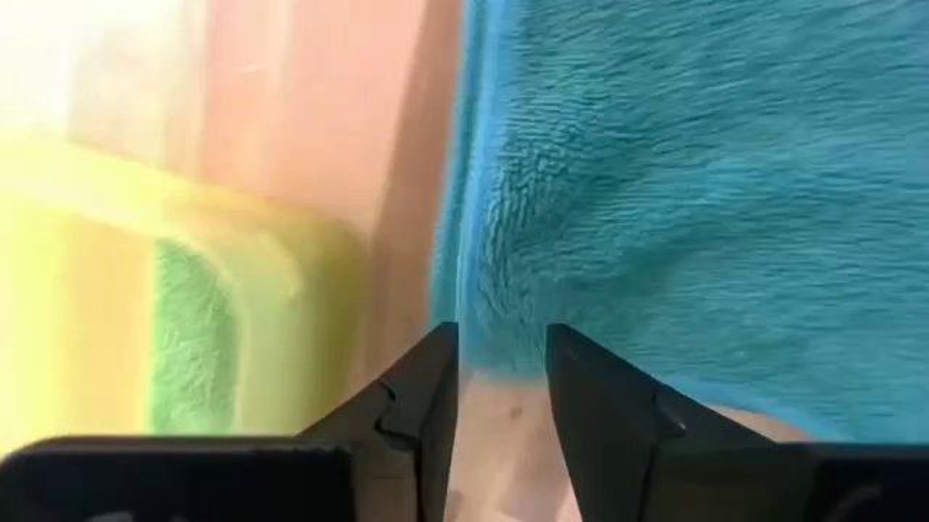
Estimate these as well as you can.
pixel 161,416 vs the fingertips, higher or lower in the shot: lower
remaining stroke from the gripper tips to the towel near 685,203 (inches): 0.8
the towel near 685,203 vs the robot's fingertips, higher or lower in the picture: higher
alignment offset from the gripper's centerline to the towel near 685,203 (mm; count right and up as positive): 45, 30
